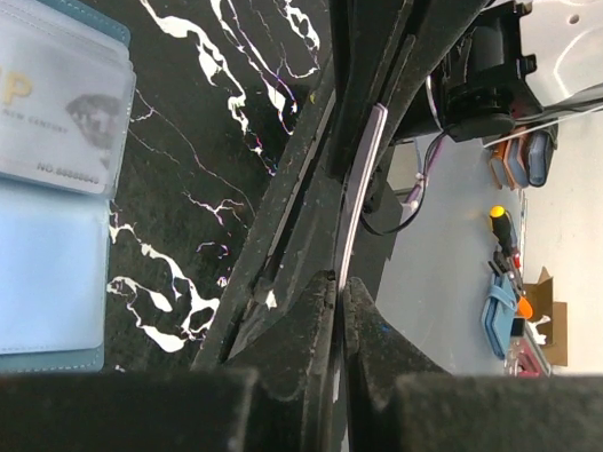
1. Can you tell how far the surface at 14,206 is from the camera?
approx. 19.3 cm
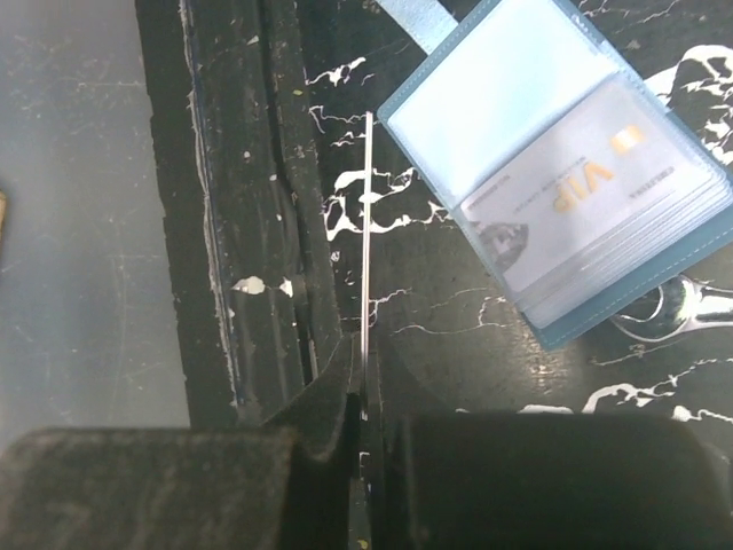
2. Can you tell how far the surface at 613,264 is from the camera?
approx. 20.8 cm
